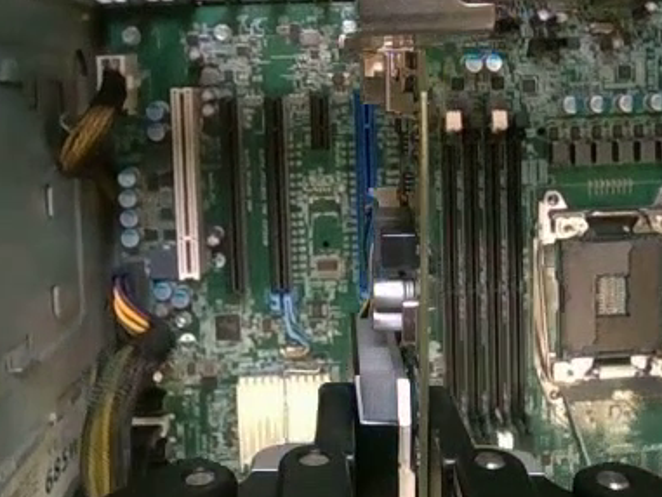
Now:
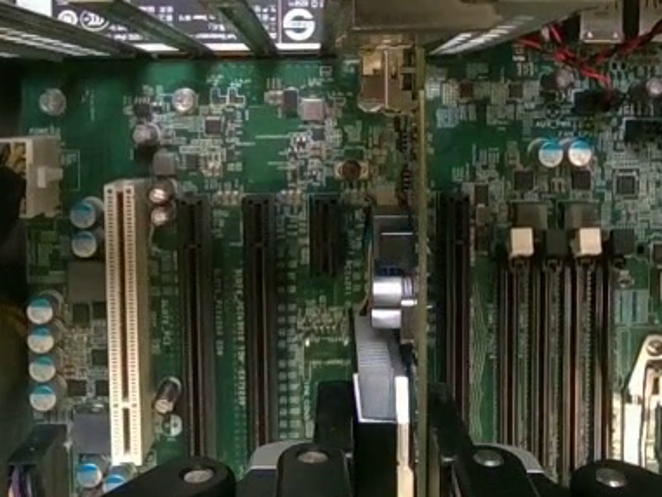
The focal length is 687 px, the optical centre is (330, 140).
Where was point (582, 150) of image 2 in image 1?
[496, 60]
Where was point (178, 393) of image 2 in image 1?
[222, 236]
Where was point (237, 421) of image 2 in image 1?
[262, 257]
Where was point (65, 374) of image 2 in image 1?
[143, 225]
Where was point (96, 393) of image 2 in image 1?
[164, 238]
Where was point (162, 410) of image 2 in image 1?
[212, 244]
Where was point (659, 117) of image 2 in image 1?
[550, 38]
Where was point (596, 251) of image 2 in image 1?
[504, 126]
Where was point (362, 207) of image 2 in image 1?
[346, 104]
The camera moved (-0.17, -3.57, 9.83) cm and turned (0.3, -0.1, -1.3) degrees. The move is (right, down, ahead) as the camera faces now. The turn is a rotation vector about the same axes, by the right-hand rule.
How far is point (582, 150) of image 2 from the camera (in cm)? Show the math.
Same point in image 1: (496, 60)
Lens distortion: small
Without the rotation = (496, 60) rotated by (-0.3, 0.1, 1.3) degrees = (499, 67)
Disparity in x = 499 − 582 = -83 px
Pixels from centre = 499 − 330 = 169 px
Depth = (focal length × move right − pixels from centre × move ahead) / disparity = (687 × (-0.17) − 169 × 9.83) / (-83) = (-116.79 − 1661.27) / (-83) = -1778.06 / (-83) = 21.4 cm
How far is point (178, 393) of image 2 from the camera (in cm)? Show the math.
Same point in image 1: (222, 236)
Lens distortion: small
Without the rotation = (222, 236) rotated by (-0.3, 0.1, 1.3) degrees = (221, 237)
Disparity in y = 237 − 393 = -156 px
Pixels from centre = 237 − 140 = 97 px
Depth = (focal length × move down − pixels from centre × move ahead) / disparity = (687 × (-3.57) − 97 × 9.83) / (-156) = (-2452.59 − 953.51) / (-156) = -3406.1 / (-156) = 21.8 cm
